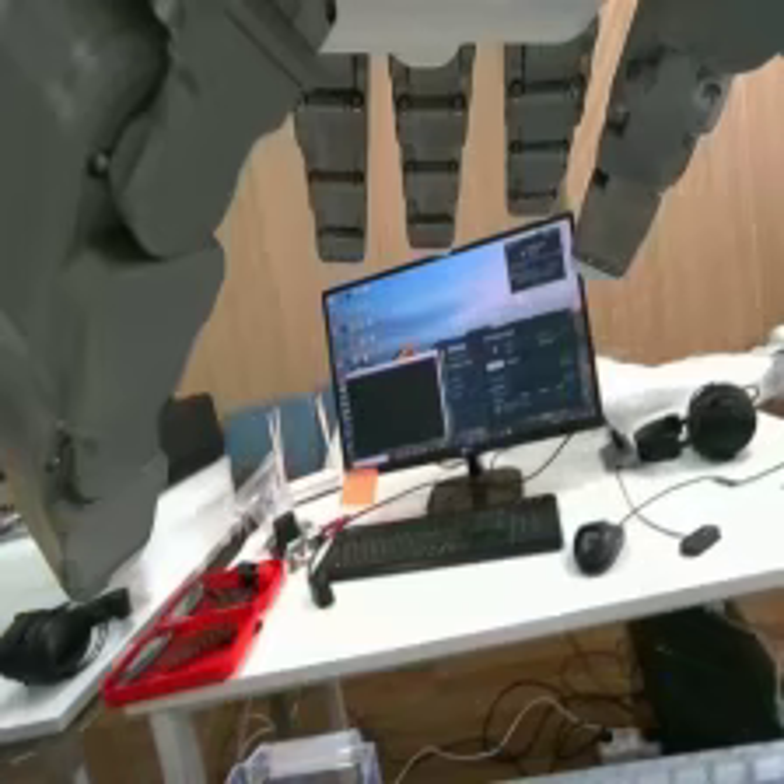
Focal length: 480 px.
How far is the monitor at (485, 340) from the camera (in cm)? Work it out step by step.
Physical size ≈ 53.4 cm
Endpoints: (334, 370), (585, 322)
Size in the image = √((585 - 334)² + (370 - 322)²) = 256 px
Distance from the camera = focal length · physical size / size in the image = 480 · 53.4 / 256 = 100.1 cm
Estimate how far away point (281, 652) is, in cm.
71.3
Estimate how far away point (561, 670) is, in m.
1.70
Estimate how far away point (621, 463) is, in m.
0.98
